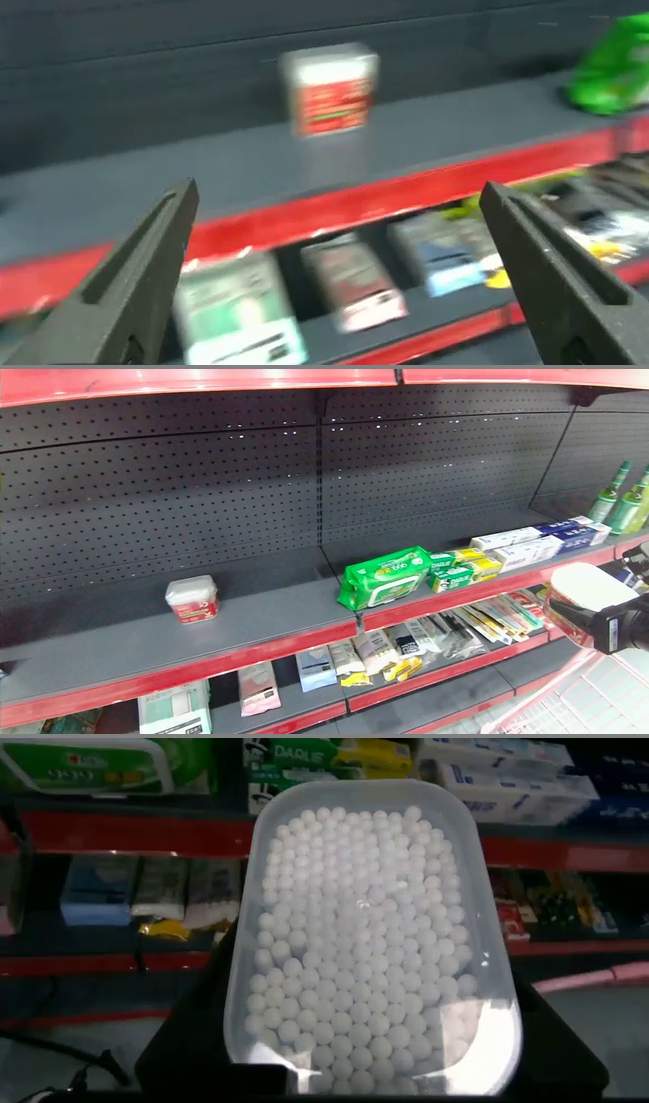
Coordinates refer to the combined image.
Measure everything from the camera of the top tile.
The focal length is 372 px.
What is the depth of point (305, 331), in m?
0.71
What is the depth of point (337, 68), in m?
0.41
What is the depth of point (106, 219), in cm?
36.9
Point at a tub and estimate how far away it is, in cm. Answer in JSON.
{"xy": [330, 88], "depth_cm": 41.8}
